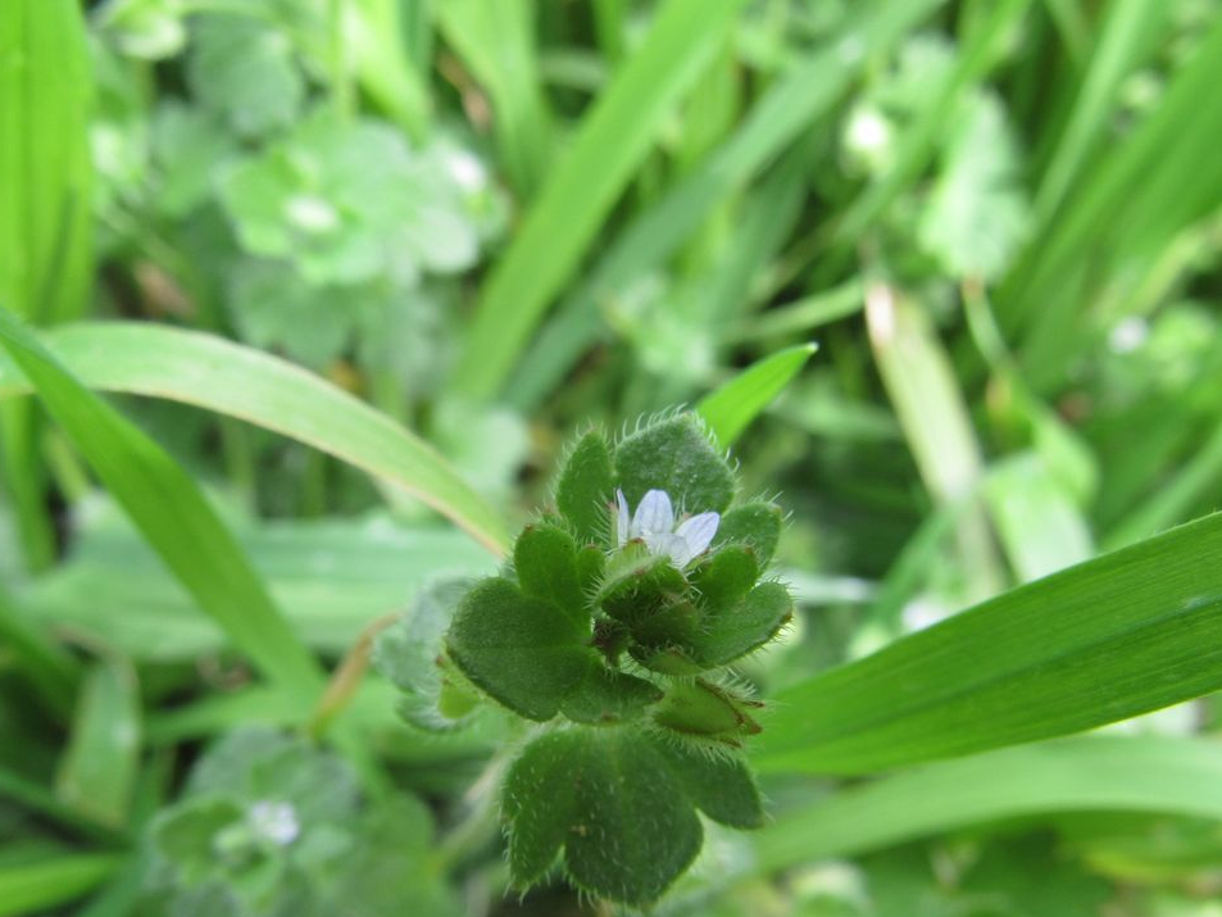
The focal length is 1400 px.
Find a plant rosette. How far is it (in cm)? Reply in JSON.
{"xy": [625, 662], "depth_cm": 9.0}
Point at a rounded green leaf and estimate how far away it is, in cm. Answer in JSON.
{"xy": [517, 648], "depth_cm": 8.3}
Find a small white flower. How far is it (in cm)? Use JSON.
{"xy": [663, 529], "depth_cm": 8.8}
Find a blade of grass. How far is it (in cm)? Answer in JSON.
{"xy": [258, 405], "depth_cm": 10.9}
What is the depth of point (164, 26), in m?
0.132
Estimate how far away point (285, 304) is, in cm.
14.1
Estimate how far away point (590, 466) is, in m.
0.089
